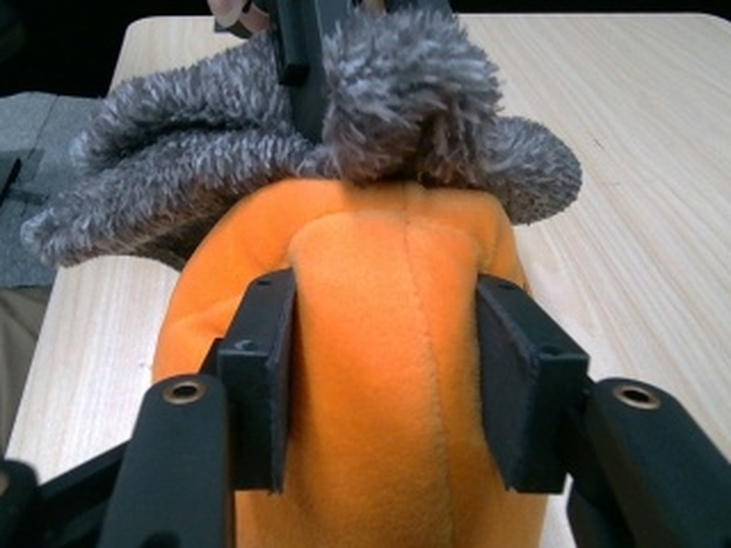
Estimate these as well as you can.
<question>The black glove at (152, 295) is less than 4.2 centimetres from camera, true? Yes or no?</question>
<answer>not in view</answer>
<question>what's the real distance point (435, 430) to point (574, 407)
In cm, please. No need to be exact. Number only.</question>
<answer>2</answer>
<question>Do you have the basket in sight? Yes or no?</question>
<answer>no</answer>
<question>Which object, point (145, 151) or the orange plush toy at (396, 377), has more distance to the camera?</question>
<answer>point (145, 151)</answer>
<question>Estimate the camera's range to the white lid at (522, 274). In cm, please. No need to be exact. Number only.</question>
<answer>no white lid visible</answer>
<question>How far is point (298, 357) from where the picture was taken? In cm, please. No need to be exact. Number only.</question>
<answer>8</answer>
